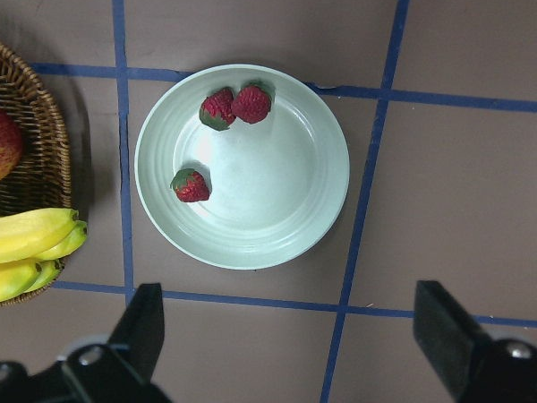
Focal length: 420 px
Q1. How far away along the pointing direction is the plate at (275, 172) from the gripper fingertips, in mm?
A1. 248

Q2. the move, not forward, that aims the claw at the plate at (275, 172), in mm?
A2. left by 0 and up by 2

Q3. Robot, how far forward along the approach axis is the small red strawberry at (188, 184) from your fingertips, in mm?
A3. 225

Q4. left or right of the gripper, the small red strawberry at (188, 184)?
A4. left

